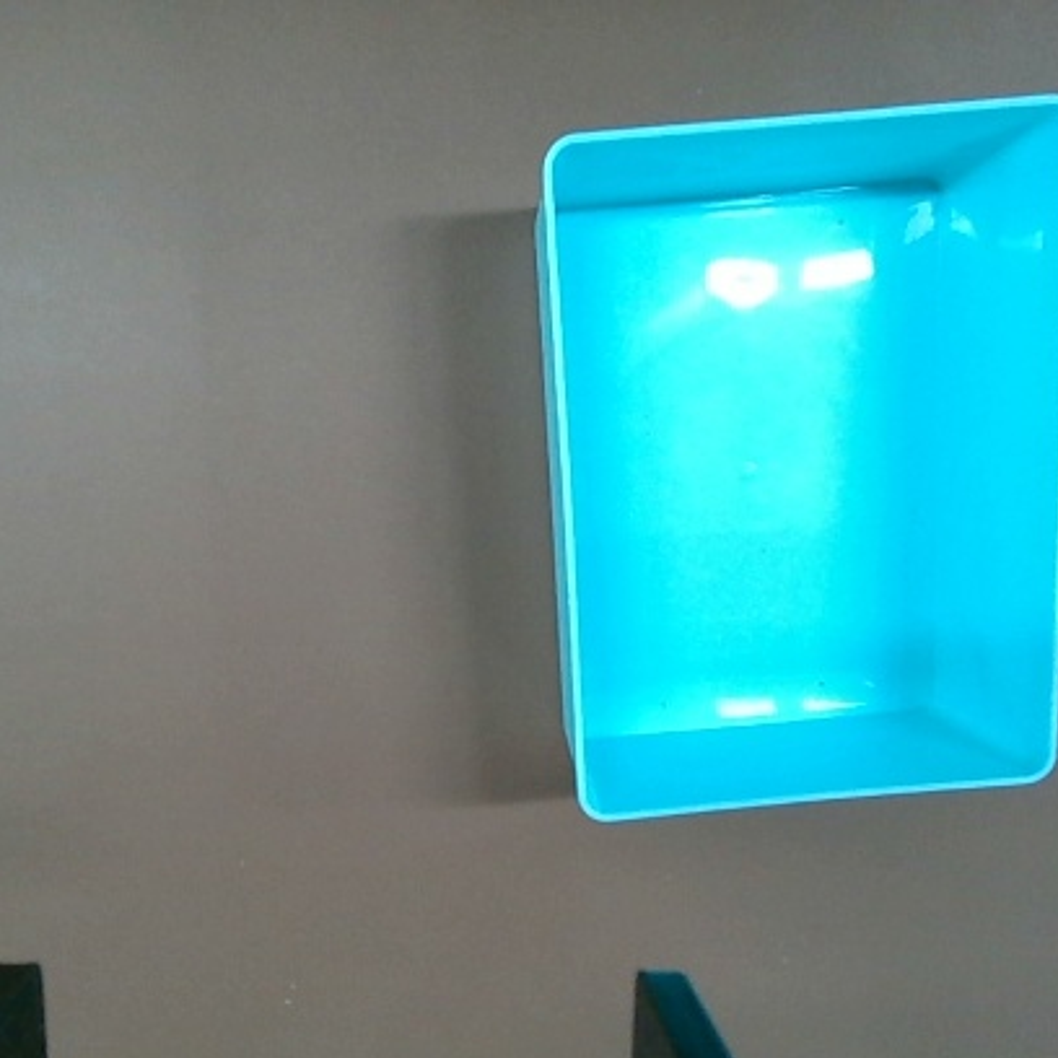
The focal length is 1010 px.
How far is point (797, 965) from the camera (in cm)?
62.6
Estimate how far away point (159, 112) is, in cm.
52.5
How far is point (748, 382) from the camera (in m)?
0.556
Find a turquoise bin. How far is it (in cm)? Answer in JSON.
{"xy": [810, 317], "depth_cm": 55.0}
